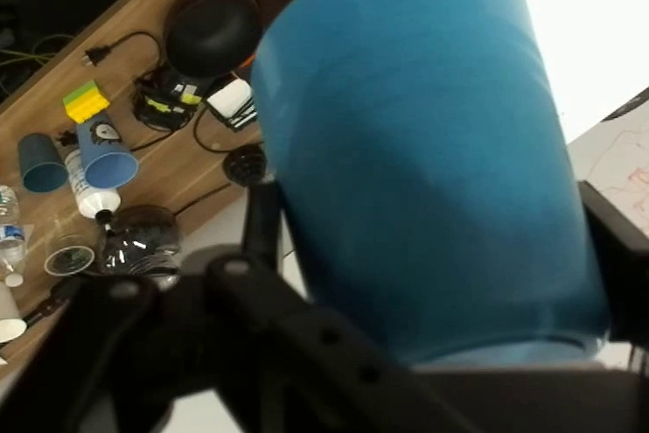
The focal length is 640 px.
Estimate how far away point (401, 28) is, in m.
0.141
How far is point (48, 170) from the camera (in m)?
0.968
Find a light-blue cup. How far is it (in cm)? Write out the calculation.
Pixel: (408, 119)
Endpoints: (287, 211), (562, 135)
Size in pixels = √((562 - 287)² + (211 - 135)²) = 285 px
Actual size ≈ 6.4 cm
Depth = focal length · actual size / size in pixels = 640 · 6.4 / 285 = 14.4 cm
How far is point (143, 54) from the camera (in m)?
0.944
